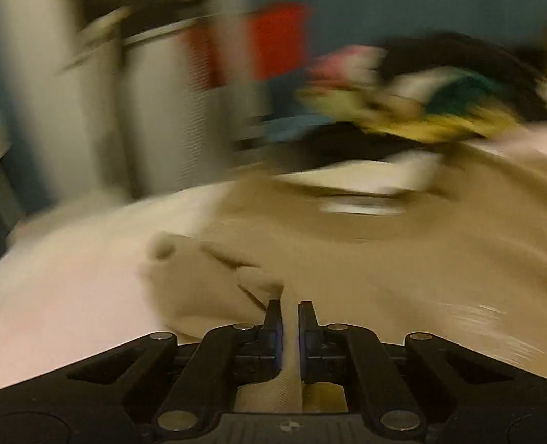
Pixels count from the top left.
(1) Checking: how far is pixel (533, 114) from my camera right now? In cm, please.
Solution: 90.3 centimeters
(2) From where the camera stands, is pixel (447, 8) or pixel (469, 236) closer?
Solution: pixel (469, 236)
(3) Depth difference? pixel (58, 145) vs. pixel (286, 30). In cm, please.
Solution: 51.6 centimeters
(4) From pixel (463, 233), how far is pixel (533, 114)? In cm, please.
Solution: 94.5 centimeters
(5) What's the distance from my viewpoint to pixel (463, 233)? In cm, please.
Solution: 27.0 centimeters
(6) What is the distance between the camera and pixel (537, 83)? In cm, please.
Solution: 96.4 centimeters
